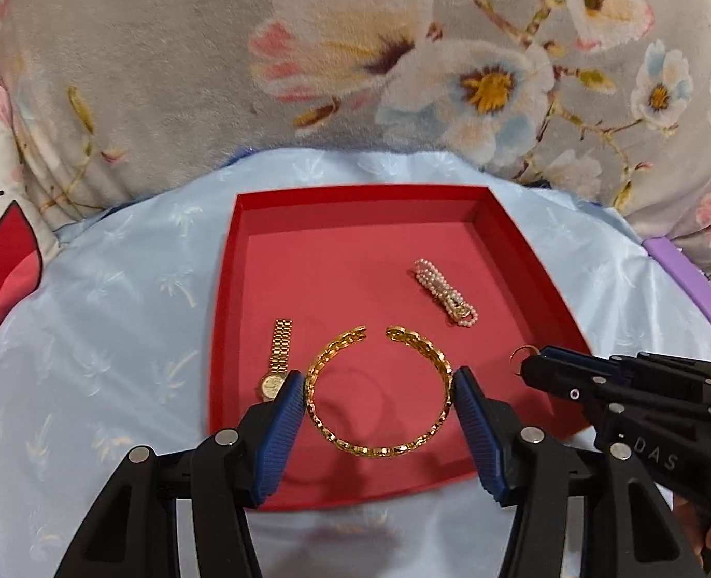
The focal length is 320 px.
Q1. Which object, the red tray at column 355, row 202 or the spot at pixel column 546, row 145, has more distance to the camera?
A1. Of the red tray at column 355, row 202 and the spot at pixel column 546, row 145, the camera is farther from the spot at pixel column 546, row 145.

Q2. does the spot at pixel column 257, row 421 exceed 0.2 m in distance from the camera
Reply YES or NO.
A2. NO.

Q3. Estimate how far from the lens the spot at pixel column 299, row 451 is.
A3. The spot at pixel column 299, row 451 appears at a camera distance of 0.175 m.

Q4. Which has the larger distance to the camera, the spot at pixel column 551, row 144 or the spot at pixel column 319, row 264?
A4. Between the spot at pixel column 551, row 144 and the spot at pixel column 319, row 264, the object deeper in the scene is the spot at pixel column 551, row 144.

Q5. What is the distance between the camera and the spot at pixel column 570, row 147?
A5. In camera coordinates, the spot at pixel column 570, row 147 has a depth of 0.353 m.

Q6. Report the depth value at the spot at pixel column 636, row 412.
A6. The spot at pixel column 636, row 412 is at a depth of 0.079 m.

